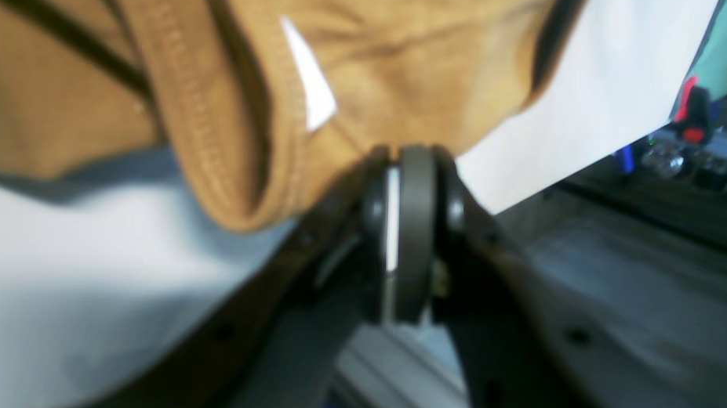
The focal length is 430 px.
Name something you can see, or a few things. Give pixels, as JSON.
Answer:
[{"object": "small white tag", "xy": [308, 81]}]

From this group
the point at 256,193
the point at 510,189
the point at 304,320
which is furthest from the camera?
the point at 510,189

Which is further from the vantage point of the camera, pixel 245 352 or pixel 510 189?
pixel 510 189

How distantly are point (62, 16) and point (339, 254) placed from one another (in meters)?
0.083

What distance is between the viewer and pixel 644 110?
0.389m

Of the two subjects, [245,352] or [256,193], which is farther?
[256,193]

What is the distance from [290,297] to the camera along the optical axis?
74 mm

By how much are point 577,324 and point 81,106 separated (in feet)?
0.387

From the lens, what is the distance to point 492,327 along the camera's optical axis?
0.078m

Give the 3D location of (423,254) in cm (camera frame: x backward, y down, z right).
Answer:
(-9.7, 1.2, 1.4)

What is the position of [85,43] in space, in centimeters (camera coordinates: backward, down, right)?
(-10.5, -3.8, -6.5)

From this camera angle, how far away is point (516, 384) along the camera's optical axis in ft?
0.225

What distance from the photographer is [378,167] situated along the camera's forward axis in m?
0.101

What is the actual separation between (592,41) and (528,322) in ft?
0.994

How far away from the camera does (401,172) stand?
3.91 inches

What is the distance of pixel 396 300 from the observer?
0.102m

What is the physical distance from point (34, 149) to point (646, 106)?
0.458 meters

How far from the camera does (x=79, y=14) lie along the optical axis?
0.100m
